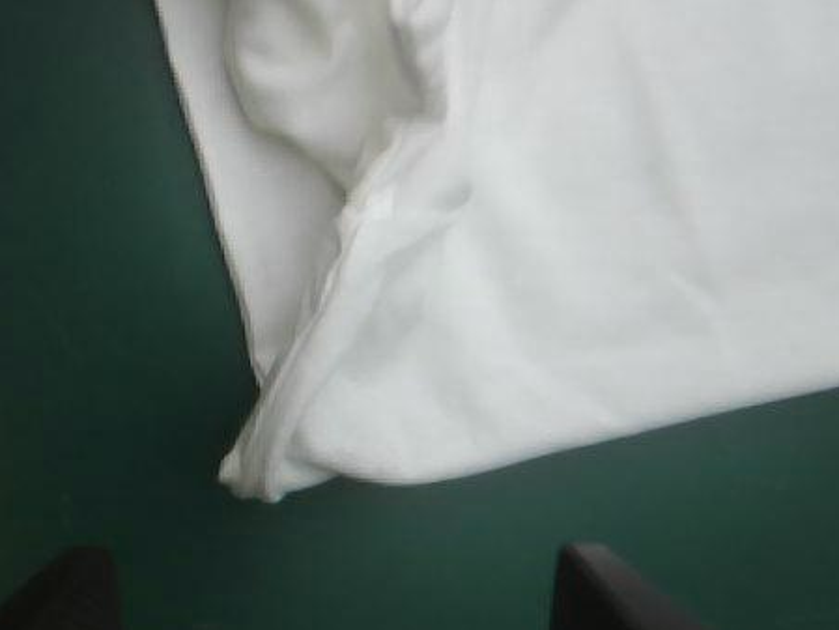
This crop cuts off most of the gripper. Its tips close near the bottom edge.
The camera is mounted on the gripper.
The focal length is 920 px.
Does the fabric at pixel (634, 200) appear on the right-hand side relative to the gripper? yes
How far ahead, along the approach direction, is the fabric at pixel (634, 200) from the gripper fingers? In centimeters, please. 16
